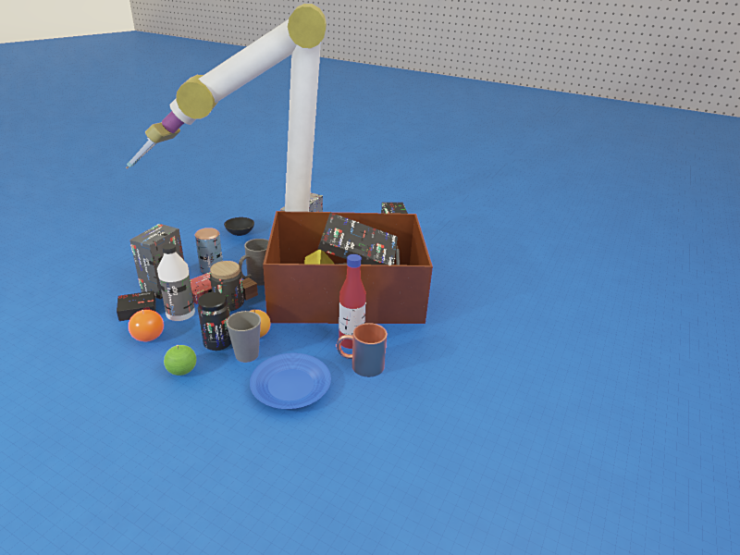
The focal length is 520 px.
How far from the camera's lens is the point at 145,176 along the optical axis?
2.082 metres

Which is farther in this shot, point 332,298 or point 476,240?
point 476,240

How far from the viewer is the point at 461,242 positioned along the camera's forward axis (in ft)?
5.623

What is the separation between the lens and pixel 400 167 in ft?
7.570

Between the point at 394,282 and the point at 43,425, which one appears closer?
the point at 43,425

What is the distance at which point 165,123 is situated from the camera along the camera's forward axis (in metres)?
1.366

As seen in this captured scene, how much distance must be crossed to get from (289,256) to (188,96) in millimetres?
505

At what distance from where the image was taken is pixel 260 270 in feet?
4.629

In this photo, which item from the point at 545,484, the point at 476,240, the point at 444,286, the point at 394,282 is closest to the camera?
the point at 545,484

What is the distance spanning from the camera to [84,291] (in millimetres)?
1370

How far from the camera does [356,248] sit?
1.319 meters

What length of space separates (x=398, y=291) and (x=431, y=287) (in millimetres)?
233

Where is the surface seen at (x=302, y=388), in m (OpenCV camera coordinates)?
(-0.142, 0.237, 1.095)

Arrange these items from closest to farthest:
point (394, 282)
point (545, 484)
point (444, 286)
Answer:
point (545, 484)
point (394, 282)
point (444, 286)

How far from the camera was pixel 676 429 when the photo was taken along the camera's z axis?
105.2 cm

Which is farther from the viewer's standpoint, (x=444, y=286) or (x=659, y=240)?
(x=659, y=240)

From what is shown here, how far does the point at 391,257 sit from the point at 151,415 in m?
0.670

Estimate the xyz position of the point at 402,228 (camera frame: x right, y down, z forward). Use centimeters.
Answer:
(9.6, -14.4, 150.1)

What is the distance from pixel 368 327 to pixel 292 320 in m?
0.232

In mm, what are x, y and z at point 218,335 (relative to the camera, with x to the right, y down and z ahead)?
(-342, 131, 1165)

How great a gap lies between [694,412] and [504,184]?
4.248 feet

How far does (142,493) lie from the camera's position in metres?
0.873

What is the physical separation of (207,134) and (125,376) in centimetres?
177.4
